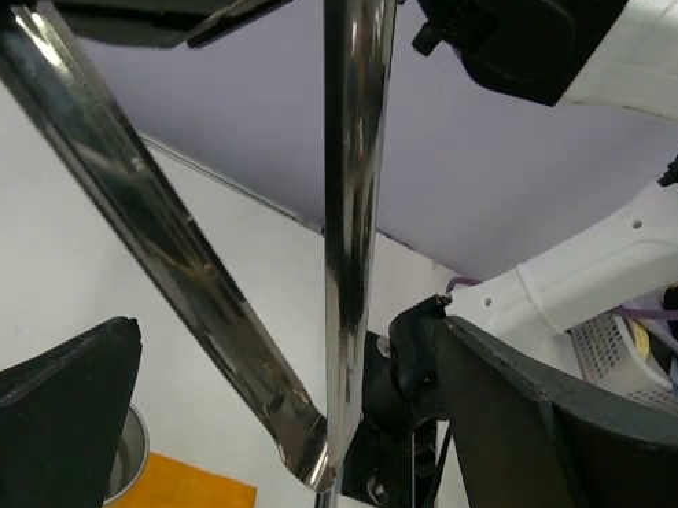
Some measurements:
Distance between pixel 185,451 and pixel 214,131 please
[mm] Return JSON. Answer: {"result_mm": 430}
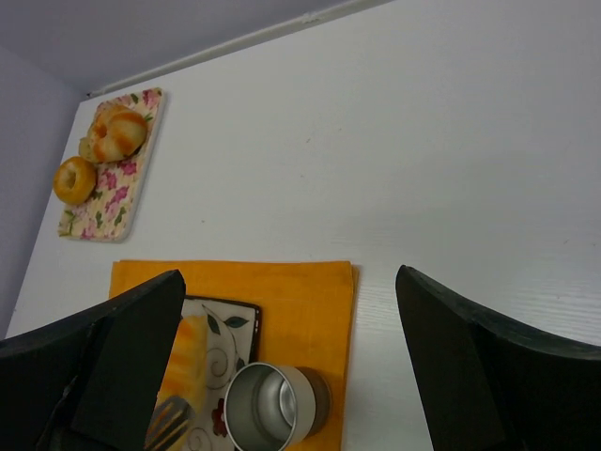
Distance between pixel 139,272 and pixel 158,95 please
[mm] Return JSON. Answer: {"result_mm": 335}
